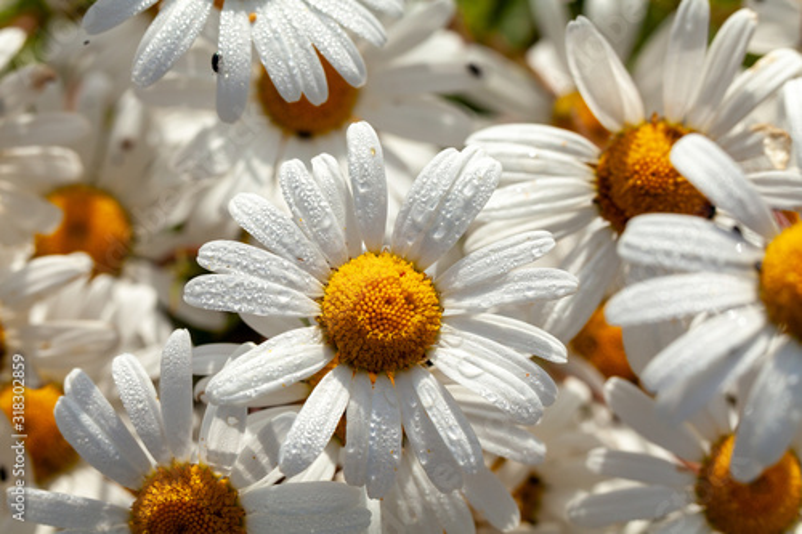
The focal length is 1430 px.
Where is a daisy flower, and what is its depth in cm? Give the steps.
Location: (384, 311)
Edge pixels: (233, 209), (538, 417)
Span in pixels = √((538 − 233)² + (417 − 209)²) = 369 px
Real span ≈ 4.7 cm
Distance = focal length × real span / span in pixels = 1430 × 4.7 / 369 = 18.2 cm
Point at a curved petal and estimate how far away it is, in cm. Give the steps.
Location: (607, 68)
Edge pixels: (573, 21), (627, 124)
Span in pixels = √((627 − 573)² + (124 − 21)²) = 116 px
Real span ≈ 1.6 cm
Distance = focal length × real span / span in pixels = 1430 × 1.6 / 116 = 19.7 cm
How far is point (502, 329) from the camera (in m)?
0.18
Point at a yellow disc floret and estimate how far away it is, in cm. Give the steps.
Location: (380, 313)
Edge pixels: (337, 271), (425, 356)
Span in pixels = √((425 − 337)² + (356 − 271)²) = 122 px
Real span ≈ 1.5 cm
Distance = focal length × real span / span in pixels = 1430 × 1.5 / 122 = 17.6 cm
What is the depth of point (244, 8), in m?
0.19
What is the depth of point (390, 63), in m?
0.22
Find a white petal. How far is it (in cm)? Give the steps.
Location: (679, 297)
Edge pixels: (605, 308), (756, 286)
Span in pixels = √((756 − 605)² + (308 − 286)²) = 153 px
Real span ≈ 1.8 cm
Distance = focal length × real span / span in pixels = 1430 × 1.8 / 153 = 16.8 cm
